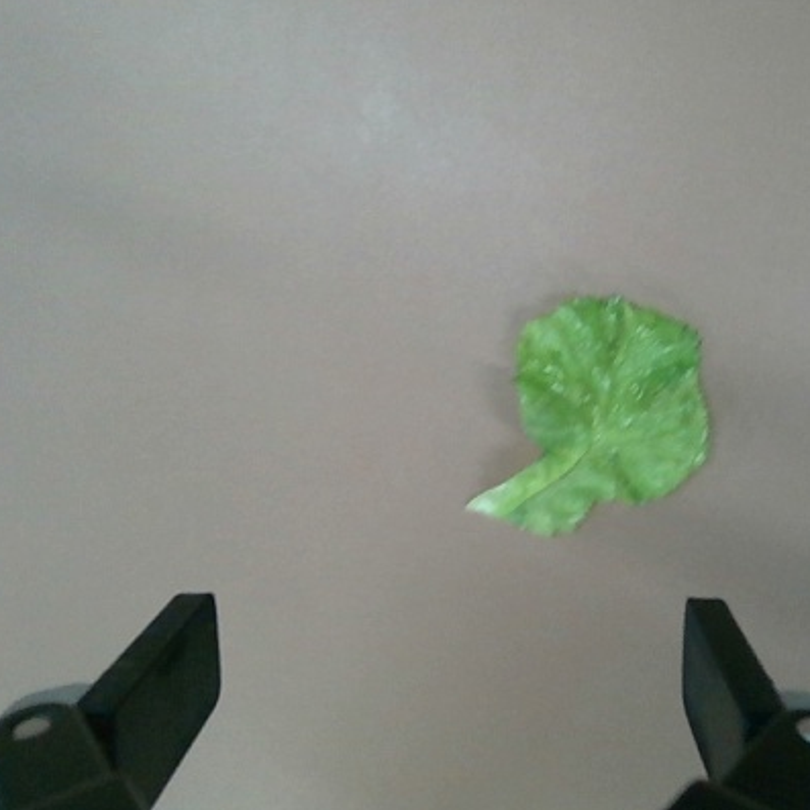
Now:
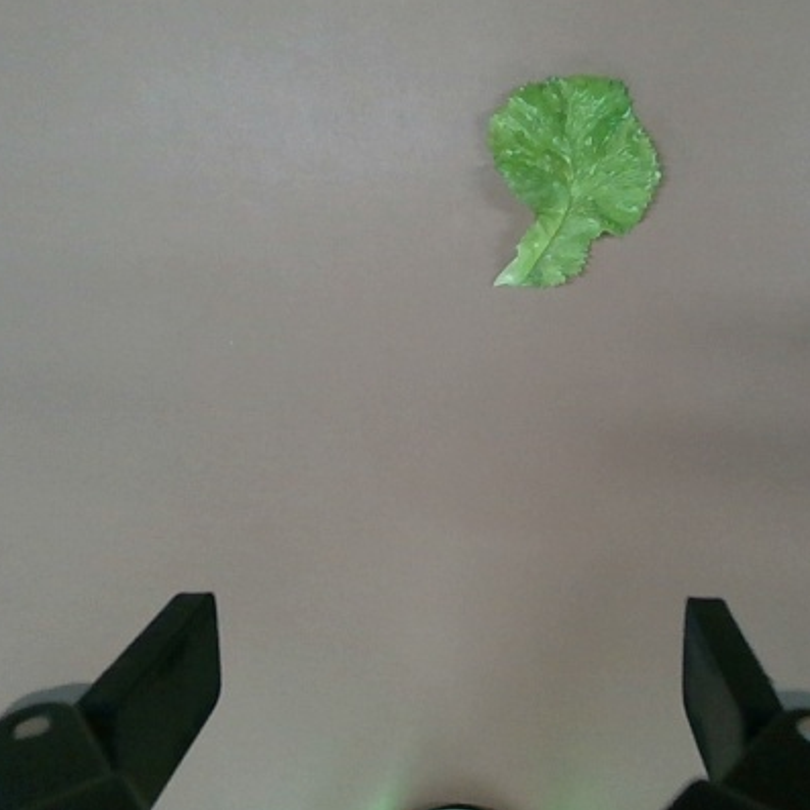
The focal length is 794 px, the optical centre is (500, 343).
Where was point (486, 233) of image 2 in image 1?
[478, 444]
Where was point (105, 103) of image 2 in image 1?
[90, 136]
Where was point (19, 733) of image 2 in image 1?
on the gripper
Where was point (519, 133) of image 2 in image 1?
[556, 351]
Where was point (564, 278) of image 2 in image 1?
[550, 530]
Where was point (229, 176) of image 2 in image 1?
[204, 271]
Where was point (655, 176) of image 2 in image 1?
[698, 457]
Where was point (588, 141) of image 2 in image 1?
[634, 388]
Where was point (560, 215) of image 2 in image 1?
[571, 459]
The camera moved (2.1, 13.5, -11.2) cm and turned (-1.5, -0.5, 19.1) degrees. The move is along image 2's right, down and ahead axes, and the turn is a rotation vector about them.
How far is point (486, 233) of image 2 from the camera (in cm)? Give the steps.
Match in image 1: (478, 444)
Lens distortion: small
With the camera's turn undone = (478, 444) rotated by (1.5, 0.5, -19.1) degrees = (516, 424)
Disparity in y = 424 − 233 = 191 px
Pixels from centre = 424 − 343 = 81 px
Depth = (focal length × move down − pixels from centre × move ahead) ÷ disparity = (794 × 13.5 − 81 × (-11.2)) ÷ 191 = (10719 − (-907.2)) ÷ 191 = 11626.2 ÷ 191 = 60.9 cm
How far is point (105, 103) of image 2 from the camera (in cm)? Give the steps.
Match in image 1: (90, 136)
Lens distortion: small
With the camera's turn undone = (90, 136) rotated by (1.5, 0.5, -19.1) degrees = (48, 260)
Disparity in y = 260 − 103 = 157 px
Pixels from centre = 260 − 343 = -83 px
Depth = (focal length × move down − pixels from centre × move ahead) ÷ disparity = (794 × 13.5 − (-83) × (-11.2)) ÷ 157 = (10719 − 929.6) ÷ 157 = 9789.4 ÷ 157 = 62.4 cm
